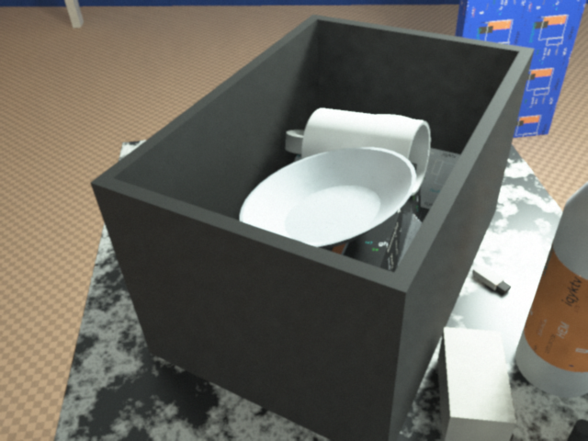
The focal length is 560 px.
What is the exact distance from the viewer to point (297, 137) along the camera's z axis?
0.64 m

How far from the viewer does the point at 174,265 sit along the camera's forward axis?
1.492 ft

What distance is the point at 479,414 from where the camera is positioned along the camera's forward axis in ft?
1.51

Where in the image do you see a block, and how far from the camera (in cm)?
(474,387), 48.0 cm

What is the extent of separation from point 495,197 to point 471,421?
30.3 cm

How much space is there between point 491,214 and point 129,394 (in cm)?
46.6

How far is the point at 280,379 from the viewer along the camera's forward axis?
481 millimetres

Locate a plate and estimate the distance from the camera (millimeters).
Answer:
[332,196], 506 millimeters

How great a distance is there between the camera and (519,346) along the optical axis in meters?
0.55

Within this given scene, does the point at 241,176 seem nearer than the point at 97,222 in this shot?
Yes

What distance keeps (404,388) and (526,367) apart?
0.511 ft

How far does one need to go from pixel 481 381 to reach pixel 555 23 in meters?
1.70

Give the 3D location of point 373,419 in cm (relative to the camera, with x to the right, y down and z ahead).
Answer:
(6.3, 15.7, 44.5)

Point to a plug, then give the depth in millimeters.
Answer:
(491, 278), 629 millimeters

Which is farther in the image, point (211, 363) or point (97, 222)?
point (97, 222)

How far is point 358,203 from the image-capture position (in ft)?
1.58

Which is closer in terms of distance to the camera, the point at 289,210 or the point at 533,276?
the point at 289,210

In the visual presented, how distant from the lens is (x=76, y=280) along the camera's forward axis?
164.6 cm

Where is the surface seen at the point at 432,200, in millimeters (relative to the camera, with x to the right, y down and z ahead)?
(152, -22, 618)

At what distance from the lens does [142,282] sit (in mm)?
498
